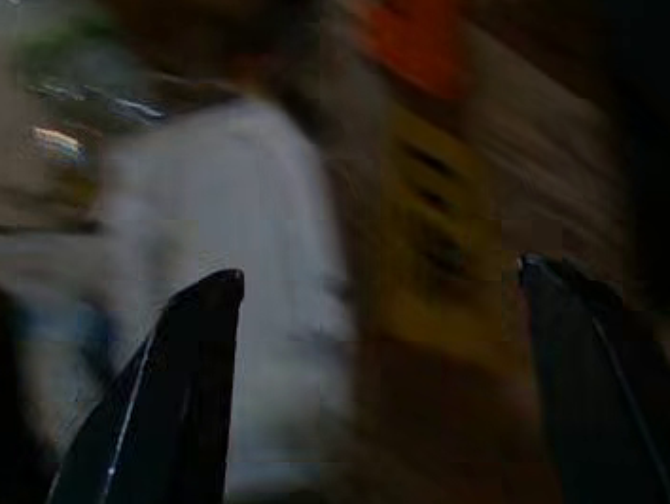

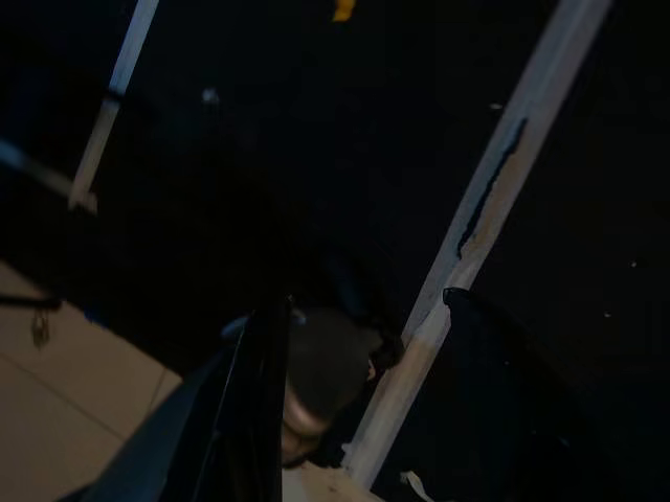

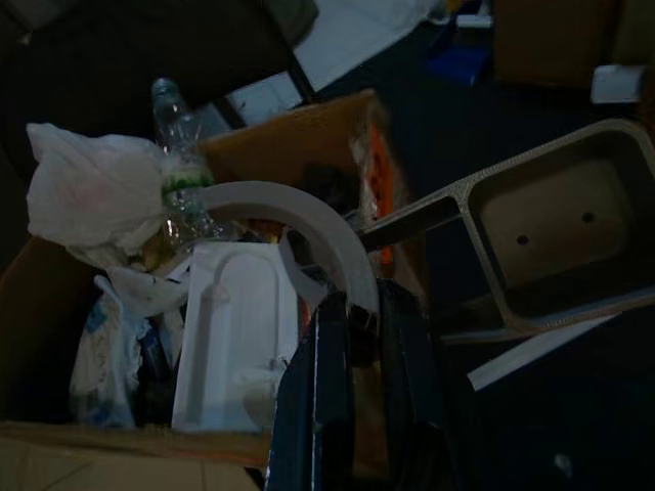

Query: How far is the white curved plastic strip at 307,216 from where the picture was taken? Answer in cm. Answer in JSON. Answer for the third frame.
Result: {"estimate_cm": 11.6}
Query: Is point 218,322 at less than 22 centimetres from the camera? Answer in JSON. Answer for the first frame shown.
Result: {"estimate": true}
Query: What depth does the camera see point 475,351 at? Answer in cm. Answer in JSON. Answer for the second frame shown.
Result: {"estimate_cm": 8.5}
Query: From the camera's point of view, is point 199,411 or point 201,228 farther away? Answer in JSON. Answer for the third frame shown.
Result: {"estimate": "point 201,228"}
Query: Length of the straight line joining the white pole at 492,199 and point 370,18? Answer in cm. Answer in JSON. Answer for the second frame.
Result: {"estimate_cm": 32.7}
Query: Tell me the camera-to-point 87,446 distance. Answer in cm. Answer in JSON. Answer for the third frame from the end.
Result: {"estimate_cm": 7.7}
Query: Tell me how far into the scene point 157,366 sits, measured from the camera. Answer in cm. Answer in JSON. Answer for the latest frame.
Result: {"estimate_cm": 39.5}
